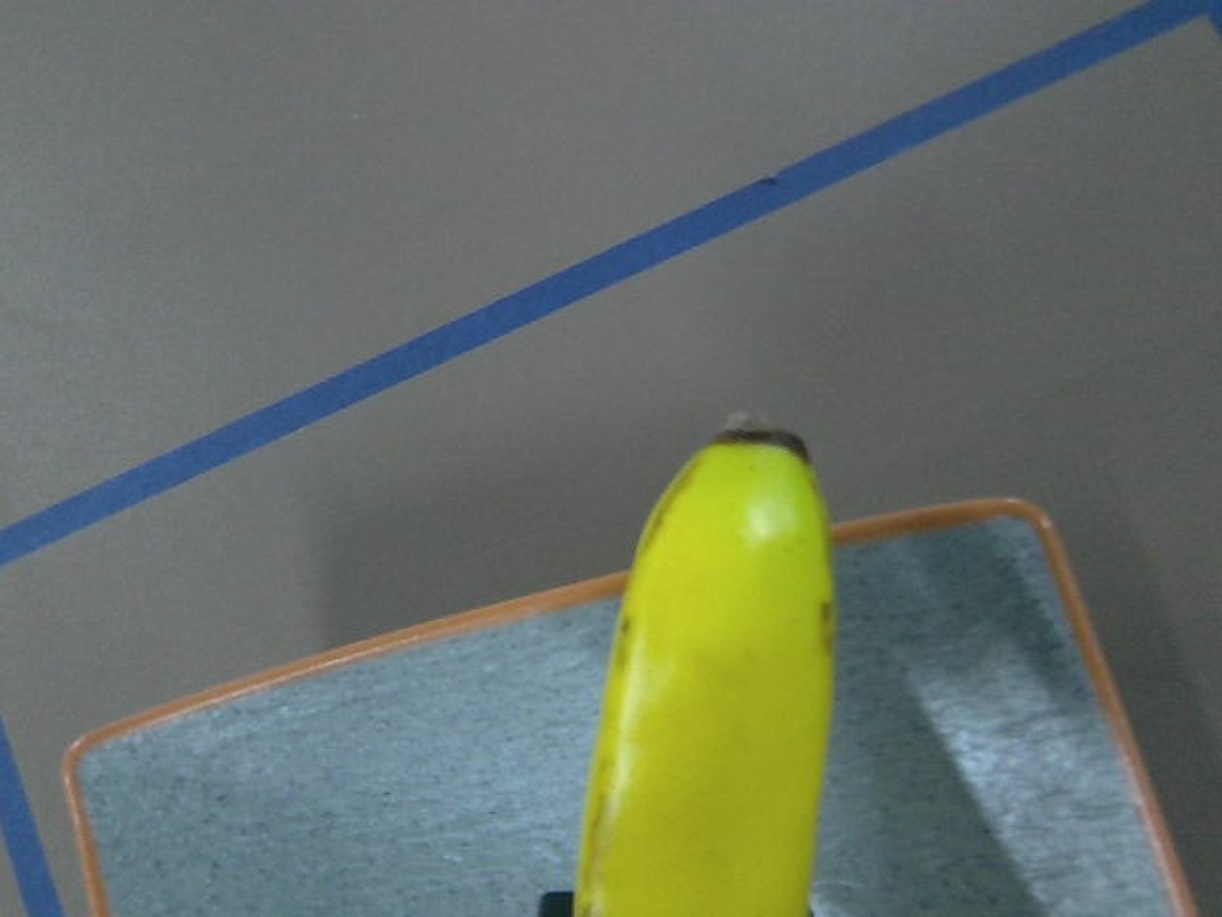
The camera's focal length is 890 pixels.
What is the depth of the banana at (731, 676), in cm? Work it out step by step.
True size ≈ 3.3 cm
Edge pixels: (610, 663), (830, 688)
Size in pixels = √((830 - 610)² + (688 - 663)²) = 221 px
Depth = focal length · true size / size in pixels = 890 · 3.3 / 221 = 13.3 cm
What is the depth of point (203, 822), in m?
0.182
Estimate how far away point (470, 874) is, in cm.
18.2
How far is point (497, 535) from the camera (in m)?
0.244
